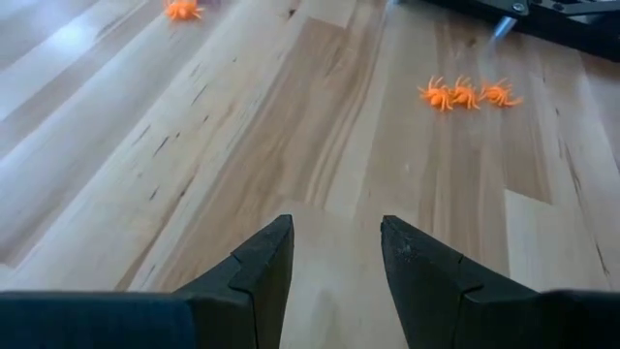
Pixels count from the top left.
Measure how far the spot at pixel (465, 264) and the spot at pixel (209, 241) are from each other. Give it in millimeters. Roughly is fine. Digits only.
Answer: 116
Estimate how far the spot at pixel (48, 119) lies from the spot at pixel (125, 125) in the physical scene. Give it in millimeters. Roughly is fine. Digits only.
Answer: 40
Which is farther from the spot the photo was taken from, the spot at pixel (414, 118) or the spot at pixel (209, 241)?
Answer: spot at pixel (414, 118)
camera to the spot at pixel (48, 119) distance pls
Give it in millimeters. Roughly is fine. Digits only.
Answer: 172
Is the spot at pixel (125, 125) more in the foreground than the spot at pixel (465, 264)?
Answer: No
